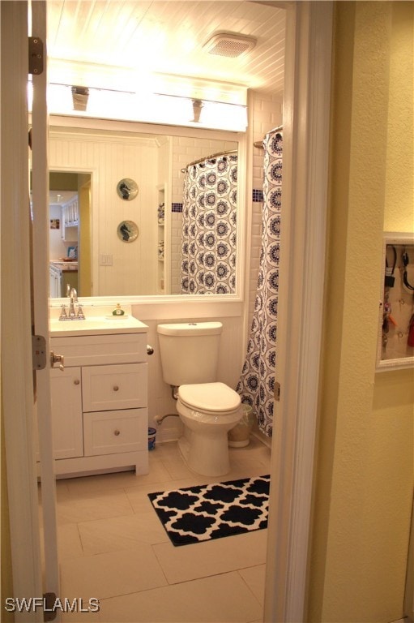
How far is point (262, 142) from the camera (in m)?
3.357
